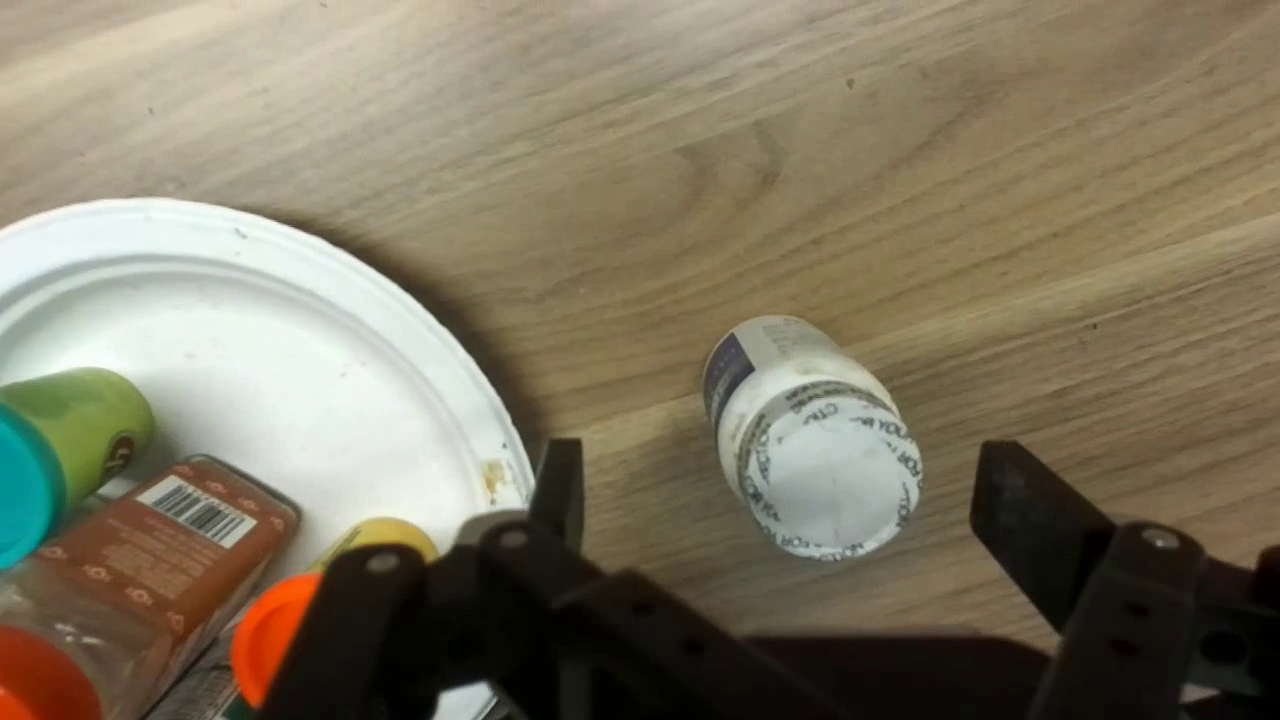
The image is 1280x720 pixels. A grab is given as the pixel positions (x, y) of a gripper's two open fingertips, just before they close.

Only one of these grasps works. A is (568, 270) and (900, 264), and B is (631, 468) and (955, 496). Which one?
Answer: B

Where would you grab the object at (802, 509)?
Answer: [[692, 492], [917, 364]]

